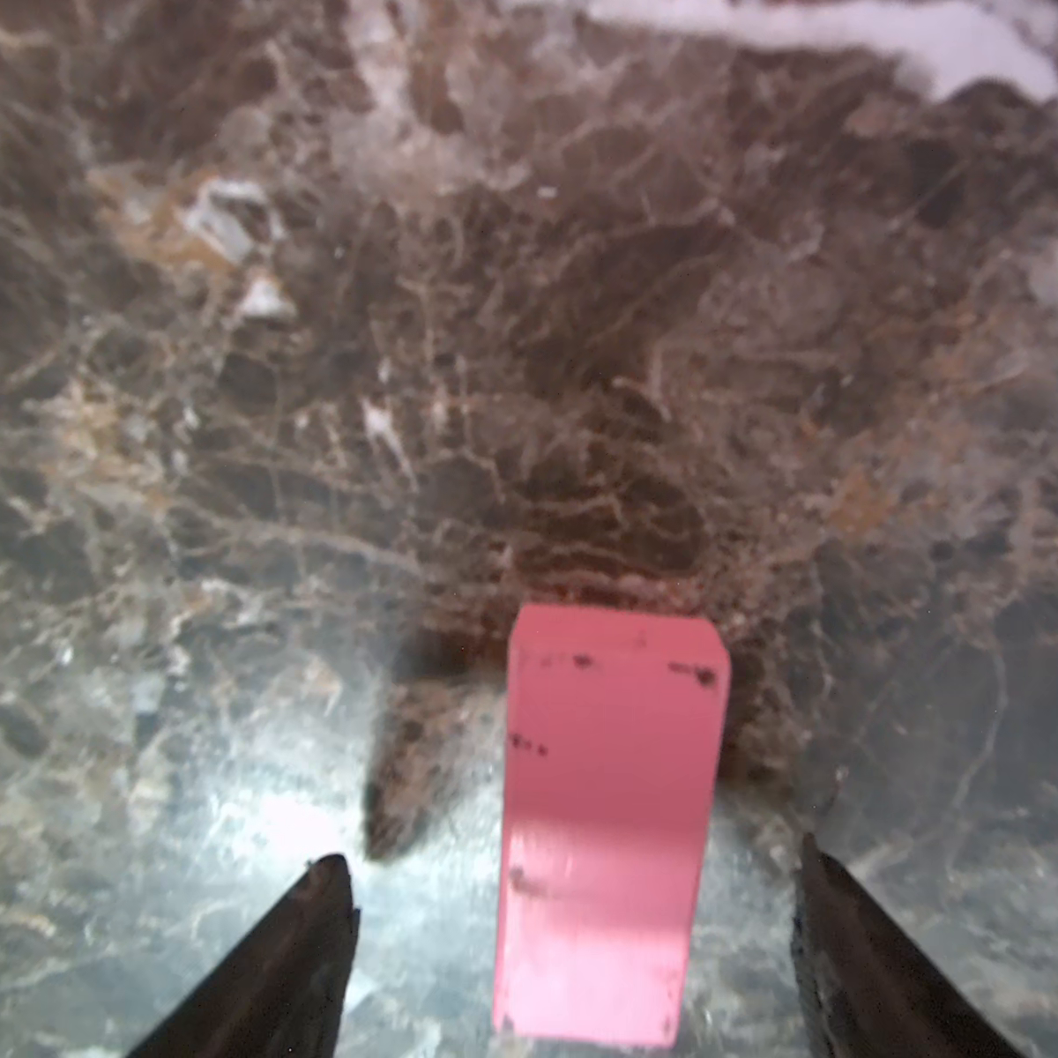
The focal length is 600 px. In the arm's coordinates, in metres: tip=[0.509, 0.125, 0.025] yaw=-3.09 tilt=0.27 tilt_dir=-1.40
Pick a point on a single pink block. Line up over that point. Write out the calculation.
Single pink block: at (609, 804)
Where the gripper would land: (573, 882)
Gap right in the picture ~ 0.005 m
Gap up in the picture ~ 0.020 m
Picture right, in the arm's axes = (cos(yaw), sin(yaw)) = (cos(-3.09), sin(-3.09)) = (-0.999, -0.052)
Picture up, in the arm's axes = (-sin(yaw), cos(yaw)) = (0.052, -0.999)
Move = gap right * picture right + gap up * picture up = 0.005 * (-0.999, -0.052) + 0.020 * (0.052, -0.999) = (-0.004, -0.020) m
Target = tip + move = (0.509, 0.125) + (-0.004, -0.020) = (0.505, 0.105) m
Length of the move = sqrt((-0.004)**2 + (-0.020)**2) = 0.02040 m
Lined up before the move (within 0.02 m)? 0.02040 >= 0.02, so no
